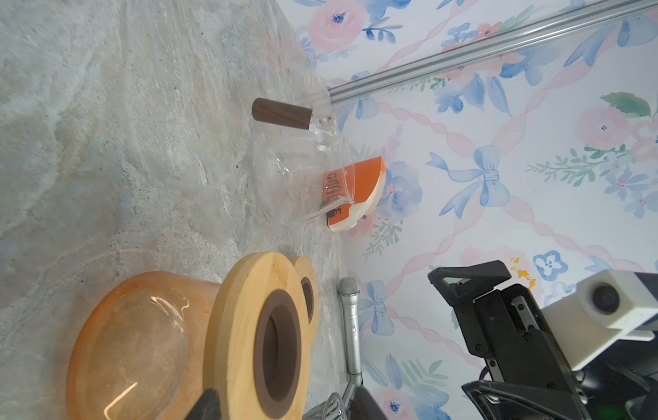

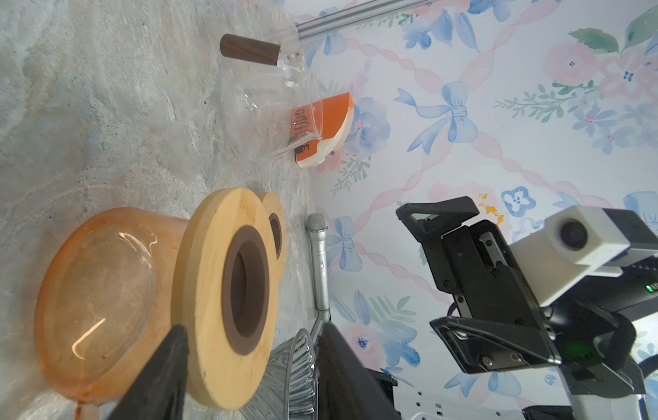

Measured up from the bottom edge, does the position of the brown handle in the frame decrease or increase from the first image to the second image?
increase
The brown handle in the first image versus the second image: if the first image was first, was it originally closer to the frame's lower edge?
yes
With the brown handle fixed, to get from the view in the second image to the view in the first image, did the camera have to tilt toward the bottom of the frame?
no
